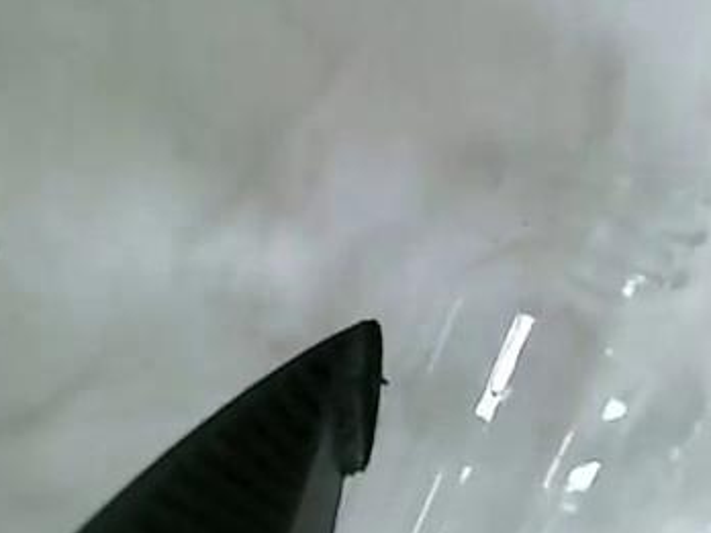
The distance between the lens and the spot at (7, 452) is 16 cm.
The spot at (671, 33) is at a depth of 13 cm.
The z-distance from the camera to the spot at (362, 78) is 14 cm.
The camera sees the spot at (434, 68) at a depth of 13 cm.
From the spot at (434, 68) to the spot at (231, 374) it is 6 cm.
